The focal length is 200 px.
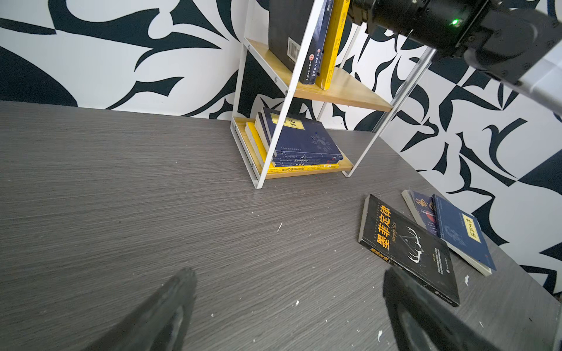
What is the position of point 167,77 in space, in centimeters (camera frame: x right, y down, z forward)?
(-28.5, -19.8, 46.0)

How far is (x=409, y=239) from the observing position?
17.78 inches

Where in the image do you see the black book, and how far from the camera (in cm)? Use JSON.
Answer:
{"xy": [407, 246], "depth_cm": 43.4}

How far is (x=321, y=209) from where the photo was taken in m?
0.439

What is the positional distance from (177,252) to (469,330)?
30.8cm

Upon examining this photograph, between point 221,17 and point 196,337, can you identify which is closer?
point 196,337

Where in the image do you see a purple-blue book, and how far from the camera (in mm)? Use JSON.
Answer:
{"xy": [420, 206], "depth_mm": 567}

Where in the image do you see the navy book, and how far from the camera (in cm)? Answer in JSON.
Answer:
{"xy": [458, 231], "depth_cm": 52.8}

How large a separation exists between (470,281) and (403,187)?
0.910 feet

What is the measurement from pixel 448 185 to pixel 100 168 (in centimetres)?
102.4

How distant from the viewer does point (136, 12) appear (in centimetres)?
37.2

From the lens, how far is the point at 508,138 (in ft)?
2.029

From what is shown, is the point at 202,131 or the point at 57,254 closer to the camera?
the point at 57,254

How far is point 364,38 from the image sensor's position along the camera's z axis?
63.2 cm

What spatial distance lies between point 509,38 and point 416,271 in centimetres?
37.4

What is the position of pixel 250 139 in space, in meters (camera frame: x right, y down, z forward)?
(-0.087, -0.060, 0.451)

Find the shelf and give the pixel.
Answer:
(350, 91)

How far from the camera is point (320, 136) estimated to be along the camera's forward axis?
504 mm

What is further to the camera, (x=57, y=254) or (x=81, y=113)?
(x=81, y=113)

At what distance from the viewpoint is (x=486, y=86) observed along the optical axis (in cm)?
65.3

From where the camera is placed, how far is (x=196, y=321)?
0.759 ft
